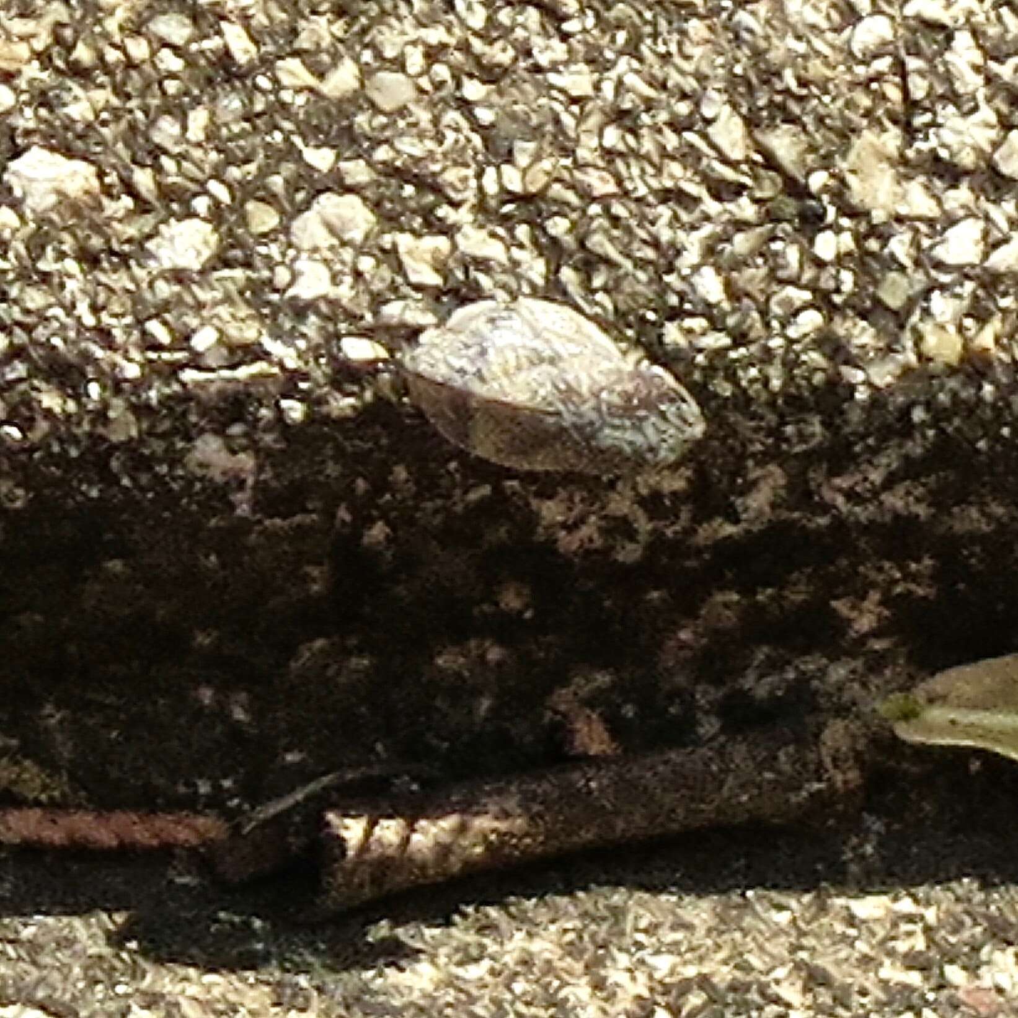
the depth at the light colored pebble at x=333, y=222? Along the camera's viewing axis, the light colored pebble at x=333, y=222 is 20.3 centimetres out.
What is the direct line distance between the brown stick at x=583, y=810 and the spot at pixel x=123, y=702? The vector from the brown stick at x=583, y=810 to the spot at pixel x=123, y=702 has a length of 2.8 centimetres.
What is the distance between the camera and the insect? The camera sees the insect at a depth of 20.4 centimetres.
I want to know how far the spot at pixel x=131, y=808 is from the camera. From the viewpoint of this photo, the spot at pixel x=131, y=808 is 20.7 centimetres away.
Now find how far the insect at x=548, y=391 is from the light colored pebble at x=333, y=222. The insect at x=548, y=391 lies at a distance from the light colored pebble at x=333, y=222 of about 1.6 centimetres.
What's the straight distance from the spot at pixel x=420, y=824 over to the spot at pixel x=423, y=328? The straight-line distance between the spot at pixel x=420, y=824 and the spot at pixel x=423, y=328 is 2.9 centimetres.
